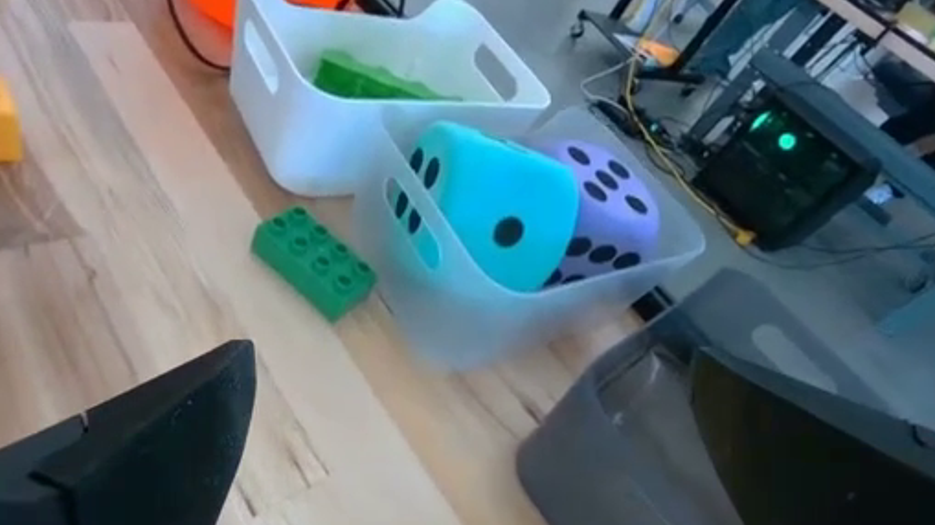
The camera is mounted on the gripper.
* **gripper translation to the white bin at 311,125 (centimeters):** left: 7.1; up: 1.2; forward: 24.1
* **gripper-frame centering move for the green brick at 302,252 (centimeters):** left: 7.3; down: 4.9
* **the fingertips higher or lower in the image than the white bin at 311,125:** lower
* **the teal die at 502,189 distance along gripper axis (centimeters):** 19.8
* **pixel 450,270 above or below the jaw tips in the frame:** above
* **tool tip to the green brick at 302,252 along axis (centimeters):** 20.5
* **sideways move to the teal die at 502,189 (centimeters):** right: 3.0
